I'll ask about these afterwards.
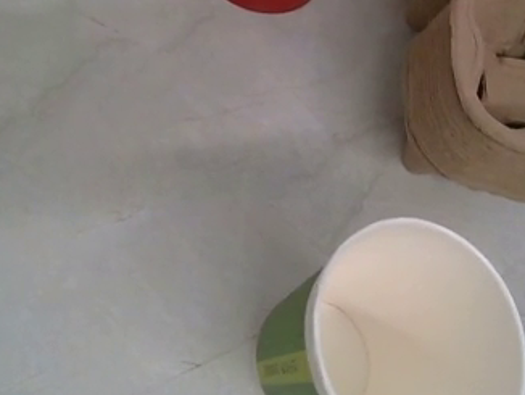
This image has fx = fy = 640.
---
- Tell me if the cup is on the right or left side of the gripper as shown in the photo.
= right
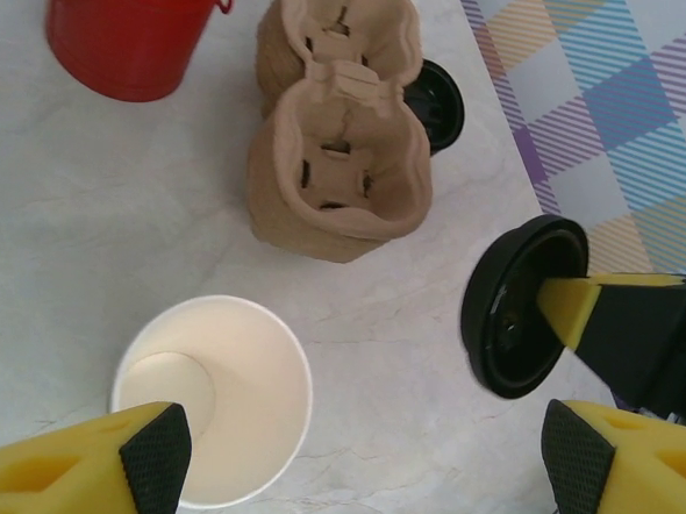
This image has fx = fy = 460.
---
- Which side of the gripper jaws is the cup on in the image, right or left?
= left
